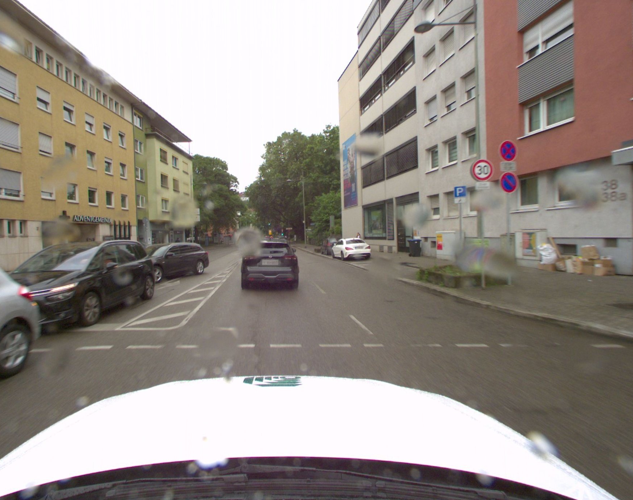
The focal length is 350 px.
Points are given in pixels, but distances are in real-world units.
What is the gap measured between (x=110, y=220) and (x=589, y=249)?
1221 inches

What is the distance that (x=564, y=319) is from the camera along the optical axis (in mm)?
7629

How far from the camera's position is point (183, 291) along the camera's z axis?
10.8 m

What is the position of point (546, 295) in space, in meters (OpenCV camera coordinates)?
(5.61, 1.11, 9.74)

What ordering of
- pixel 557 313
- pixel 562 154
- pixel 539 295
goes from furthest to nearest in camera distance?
pixel 562 154 → pixel 539 295 → pixel 557 313

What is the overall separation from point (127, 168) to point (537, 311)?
3415 cm

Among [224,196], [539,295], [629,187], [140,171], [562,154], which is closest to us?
[539,295]

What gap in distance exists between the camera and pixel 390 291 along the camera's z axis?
38.2ft

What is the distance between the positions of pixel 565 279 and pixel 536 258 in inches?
107

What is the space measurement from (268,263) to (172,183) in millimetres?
35758

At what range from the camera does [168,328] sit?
6545mm

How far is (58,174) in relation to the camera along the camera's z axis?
22318mm

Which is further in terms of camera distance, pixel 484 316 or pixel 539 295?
pixel 539 295

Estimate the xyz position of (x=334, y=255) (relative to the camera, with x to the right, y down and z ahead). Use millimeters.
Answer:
(1098, 364, 25553)

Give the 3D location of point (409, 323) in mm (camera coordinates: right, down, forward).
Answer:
(1815, 1475, 7559)

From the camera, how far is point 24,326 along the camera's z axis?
387cm

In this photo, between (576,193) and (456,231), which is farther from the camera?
(456,231)

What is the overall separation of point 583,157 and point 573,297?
18.1ft

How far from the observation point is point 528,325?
302 inches

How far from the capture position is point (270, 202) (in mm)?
70994

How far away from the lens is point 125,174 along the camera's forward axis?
3157 centimetres

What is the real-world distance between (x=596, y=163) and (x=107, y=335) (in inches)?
579

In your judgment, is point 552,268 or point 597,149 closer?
point 597,149
